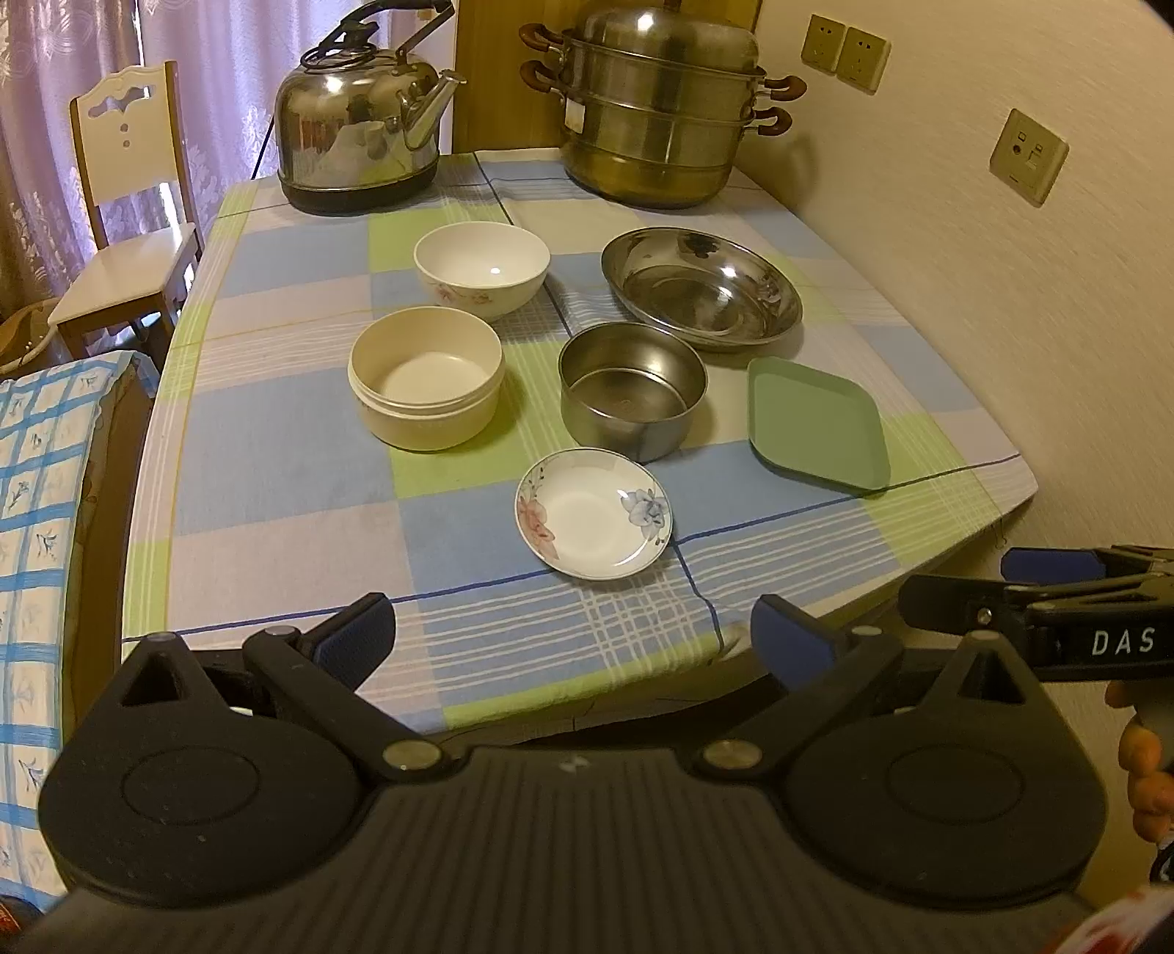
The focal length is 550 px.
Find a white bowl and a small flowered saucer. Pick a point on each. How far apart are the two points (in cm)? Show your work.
White bowl: at (480, 268), depth ≈ 49.7 cm
Small flowered saucer: at (594, 512), depth ≈ 37.0 cm
Difference in the image plane ≈ 24.3 cm
Depth difference = 49.7 - 37.0 = 12.7 cm
Distance = sqrt(difference in the image plane^2 + depth difference^2) = sqrt(24.3^2 + 12.7^2) = 27.4 cm
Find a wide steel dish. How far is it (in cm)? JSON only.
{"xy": [701, 287], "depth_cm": 56.0}
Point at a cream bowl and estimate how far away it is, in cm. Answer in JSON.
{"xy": [425, 376], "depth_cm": 43.2}
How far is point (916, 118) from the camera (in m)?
0.491
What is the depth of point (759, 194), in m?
0.784
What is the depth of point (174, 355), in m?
0.412
